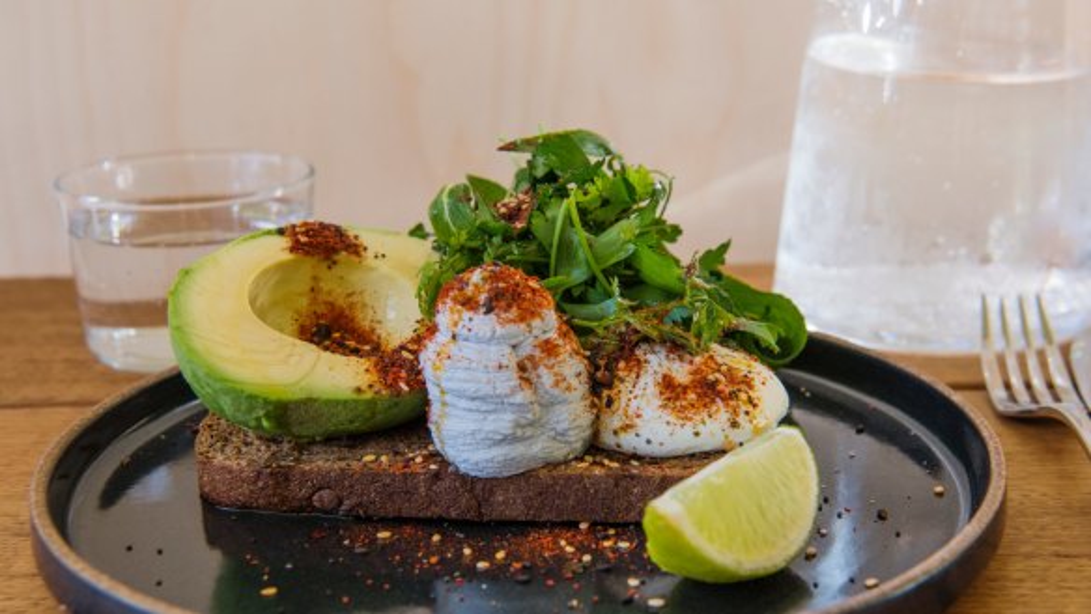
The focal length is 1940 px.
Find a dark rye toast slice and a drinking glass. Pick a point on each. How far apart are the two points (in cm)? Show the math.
Dark rye toast slice: pixel (421, 478), depth ≈ 50.9 cm
Drinking glass: pixel (163, 234), depth ≈ 63.5 cm
Gap in the image plane ≈ 11.5 cm
Depth gap = 63.5 - 50.9 = 12.6 cm
Total distance = sqrt(gap in the image plane^2 + depth gap^2) = sqrt(11.5^2 + 12.6^2) = 17.1 cm
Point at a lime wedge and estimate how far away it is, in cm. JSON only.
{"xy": [738, 512], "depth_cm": 46.6}
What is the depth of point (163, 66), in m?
0.746
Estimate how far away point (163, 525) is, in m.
0.506
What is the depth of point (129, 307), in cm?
65.0
